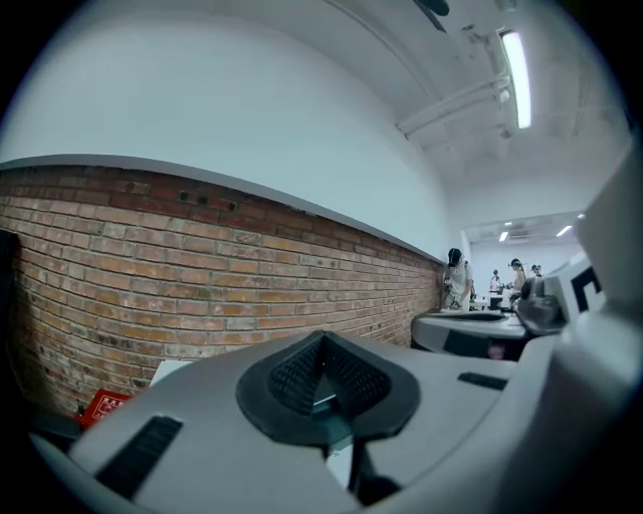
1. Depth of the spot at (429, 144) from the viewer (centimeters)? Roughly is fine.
177 cm from the camera.
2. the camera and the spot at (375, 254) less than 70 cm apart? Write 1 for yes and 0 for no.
0
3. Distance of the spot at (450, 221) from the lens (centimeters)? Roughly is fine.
Its depth is about 243 cm.
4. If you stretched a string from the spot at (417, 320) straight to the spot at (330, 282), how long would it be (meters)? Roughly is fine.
They're about 0.69 m apart.
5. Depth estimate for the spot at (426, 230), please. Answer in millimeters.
Depth: 1400 mm.
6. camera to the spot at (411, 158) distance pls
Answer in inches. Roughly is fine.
Around 55 in.
